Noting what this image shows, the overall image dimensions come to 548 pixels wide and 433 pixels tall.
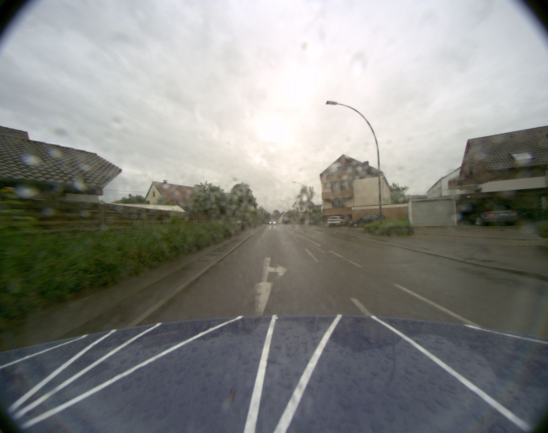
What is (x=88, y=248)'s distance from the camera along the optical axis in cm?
419

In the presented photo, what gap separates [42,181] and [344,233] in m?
16.7

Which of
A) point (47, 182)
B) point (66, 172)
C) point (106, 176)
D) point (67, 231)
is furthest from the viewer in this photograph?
point (106, 176)

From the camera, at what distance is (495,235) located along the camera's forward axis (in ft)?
32.4

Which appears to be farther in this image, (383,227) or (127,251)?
(383,227)

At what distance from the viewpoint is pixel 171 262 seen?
21.6 feet

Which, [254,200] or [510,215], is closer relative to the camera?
[510,215]

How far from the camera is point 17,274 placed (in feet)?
9.69

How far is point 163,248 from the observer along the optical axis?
6.11 meters

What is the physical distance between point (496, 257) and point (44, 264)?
11.9 meters

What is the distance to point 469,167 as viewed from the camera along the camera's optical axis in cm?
2060

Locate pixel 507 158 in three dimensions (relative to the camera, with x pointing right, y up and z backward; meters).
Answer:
(20.30, 5.27, -16.84)

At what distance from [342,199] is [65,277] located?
31.8 meters

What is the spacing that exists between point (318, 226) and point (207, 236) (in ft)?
72.2

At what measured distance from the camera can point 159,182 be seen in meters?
34.4

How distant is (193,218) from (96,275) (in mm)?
7922

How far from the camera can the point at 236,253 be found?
922 centimetres

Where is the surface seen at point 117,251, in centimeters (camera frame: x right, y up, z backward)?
(-388, -79, -474)

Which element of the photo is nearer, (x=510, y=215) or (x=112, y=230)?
(x=112, y=230)

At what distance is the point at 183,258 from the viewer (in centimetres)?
733

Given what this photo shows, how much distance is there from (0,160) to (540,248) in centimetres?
1718

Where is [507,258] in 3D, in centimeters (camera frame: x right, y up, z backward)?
(753, -130, -623)

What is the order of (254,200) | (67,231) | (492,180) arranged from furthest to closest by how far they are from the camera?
(254,200) > (492,180) > (67,231)
